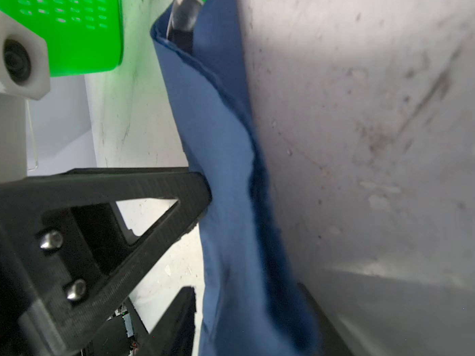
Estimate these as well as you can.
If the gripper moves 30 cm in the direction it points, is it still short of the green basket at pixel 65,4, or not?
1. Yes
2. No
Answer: 2. No
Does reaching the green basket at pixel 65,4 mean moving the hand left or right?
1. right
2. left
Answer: 2. left
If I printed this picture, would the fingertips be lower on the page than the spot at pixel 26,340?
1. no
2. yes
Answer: 1. no
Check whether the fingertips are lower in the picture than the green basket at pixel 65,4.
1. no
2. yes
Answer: 2. yes
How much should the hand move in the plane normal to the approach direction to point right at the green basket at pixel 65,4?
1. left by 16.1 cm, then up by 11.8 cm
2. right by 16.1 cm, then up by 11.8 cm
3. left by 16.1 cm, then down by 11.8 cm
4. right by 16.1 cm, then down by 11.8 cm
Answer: 1. left by 16.1 cm, then up by 11.8 cm
